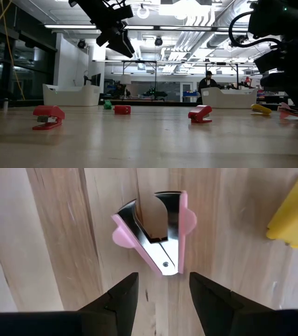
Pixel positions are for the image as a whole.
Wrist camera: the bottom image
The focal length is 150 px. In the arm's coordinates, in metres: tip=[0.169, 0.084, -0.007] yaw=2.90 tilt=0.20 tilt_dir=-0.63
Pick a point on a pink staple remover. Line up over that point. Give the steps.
Pink staple remover: pixel (168, 253)
Spot straight below the gripper: (167, 273)
Gap right in the image ~ 0.001 m
Gap up in the image ~ 0.020 m
Image right, in the arm's axes = (cos(yaw), sin(yaw)) = (cos(2.90), sin(2.90)) = (-0.971, 0.239)
Image up, in the arm's axes = (-sin(yaw), cos(yaw)) = (-0.239, -0.971)
Move = gap right * image right + gap up * image up = 0.001 * (-0.971, 0.239) + 0.020 * (-0.239, -0.971) = (-0.006, -0.019) m
Goal = tip + move = (0.169, 0.084) + (-0.006, -0.019) = (0.163, 0.065) m
Length of the move = sqrt((-0.006)**2 + (-0.019)**2) = 0.01992 m
Lined up before moving (within 0.02 m)? 0.01992 < 0.02, so yes
